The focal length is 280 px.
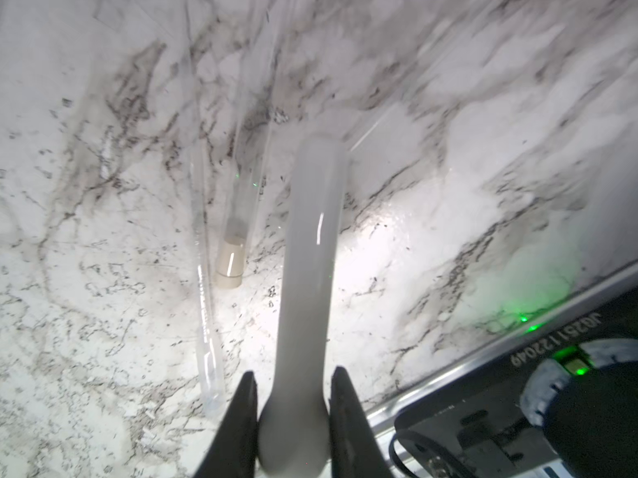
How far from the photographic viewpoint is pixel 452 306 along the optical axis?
156mm

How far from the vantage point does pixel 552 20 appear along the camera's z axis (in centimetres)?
11.3

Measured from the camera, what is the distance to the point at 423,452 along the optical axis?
18.4cm

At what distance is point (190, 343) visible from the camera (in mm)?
164

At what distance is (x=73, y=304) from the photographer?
0.505ft

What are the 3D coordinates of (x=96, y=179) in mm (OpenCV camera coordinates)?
(-115, -29, 128)

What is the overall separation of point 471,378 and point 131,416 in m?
0.226

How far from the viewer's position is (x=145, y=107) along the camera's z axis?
0.118 m

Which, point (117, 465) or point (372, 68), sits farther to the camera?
point (117, 465)

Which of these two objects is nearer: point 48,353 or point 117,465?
point 48,353

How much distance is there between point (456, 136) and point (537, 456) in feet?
0.606

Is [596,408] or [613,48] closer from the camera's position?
[613,48]

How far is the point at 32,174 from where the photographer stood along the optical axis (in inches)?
4.98

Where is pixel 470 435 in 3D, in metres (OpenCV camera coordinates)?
(0.087, 0.109, 0.178)

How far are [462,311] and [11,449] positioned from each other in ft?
1.153

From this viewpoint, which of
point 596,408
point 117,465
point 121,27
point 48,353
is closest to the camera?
point 121,27

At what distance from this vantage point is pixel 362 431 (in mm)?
70

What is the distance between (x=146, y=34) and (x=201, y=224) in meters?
0.081

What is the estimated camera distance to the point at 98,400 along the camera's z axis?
0.181 m

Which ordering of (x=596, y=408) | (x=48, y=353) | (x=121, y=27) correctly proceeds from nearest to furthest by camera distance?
1. (x=121, y=27)
2. (x=596, y=408)
3. (x=48, y=353)

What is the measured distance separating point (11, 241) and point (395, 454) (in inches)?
10.47

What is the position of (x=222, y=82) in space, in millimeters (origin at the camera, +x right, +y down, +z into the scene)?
(-43, -65, 116)

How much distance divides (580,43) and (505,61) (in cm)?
2.6
